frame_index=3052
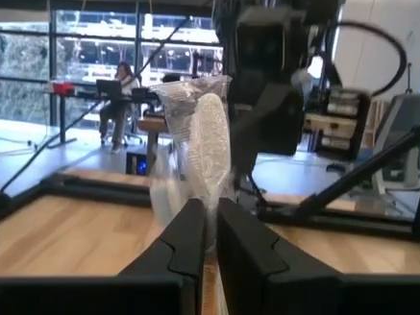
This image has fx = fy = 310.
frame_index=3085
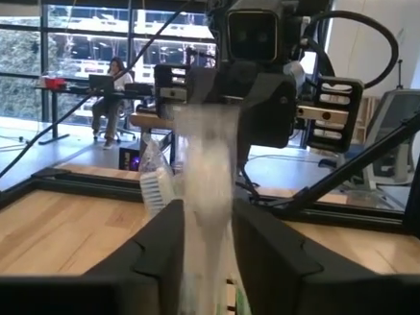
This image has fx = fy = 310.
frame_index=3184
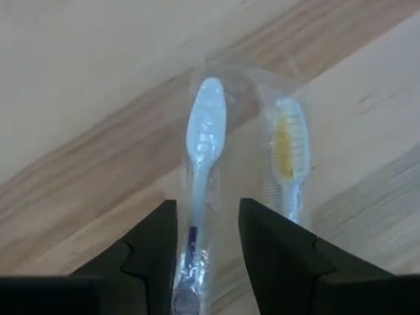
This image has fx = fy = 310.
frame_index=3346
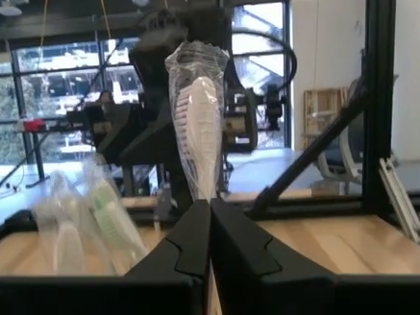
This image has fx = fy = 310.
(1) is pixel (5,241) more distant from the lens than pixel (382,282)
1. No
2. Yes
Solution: 2
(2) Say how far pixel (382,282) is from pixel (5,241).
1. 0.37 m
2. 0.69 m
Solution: 2
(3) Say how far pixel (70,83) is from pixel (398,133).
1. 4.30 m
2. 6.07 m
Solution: 1
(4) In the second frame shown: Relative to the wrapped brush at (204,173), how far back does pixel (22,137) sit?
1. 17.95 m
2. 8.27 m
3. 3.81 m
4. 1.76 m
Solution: 3
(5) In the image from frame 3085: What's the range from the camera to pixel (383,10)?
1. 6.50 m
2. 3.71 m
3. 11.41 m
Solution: 2
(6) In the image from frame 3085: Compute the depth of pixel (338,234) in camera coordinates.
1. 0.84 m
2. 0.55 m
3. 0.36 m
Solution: 2
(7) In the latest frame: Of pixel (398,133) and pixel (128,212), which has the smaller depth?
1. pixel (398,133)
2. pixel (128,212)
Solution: 2
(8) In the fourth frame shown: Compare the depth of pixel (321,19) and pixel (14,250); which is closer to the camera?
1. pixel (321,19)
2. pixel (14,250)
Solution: 2
